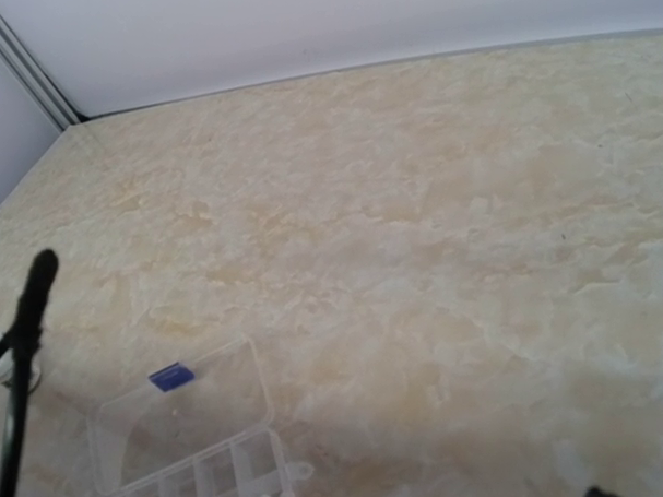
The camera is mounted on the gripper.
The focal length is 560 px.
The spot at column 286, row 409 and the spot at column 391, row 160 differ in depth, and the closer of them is the spot at column 286, row 409.
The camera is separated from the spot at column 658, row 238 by 29.8 cm.
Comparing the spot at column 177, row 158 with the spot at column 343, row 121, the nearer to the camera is the spot at column 343, row 121.
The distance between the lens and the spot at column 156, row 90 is 76.9 cm.
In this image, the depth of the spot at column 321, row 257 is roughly 40.1 cm.
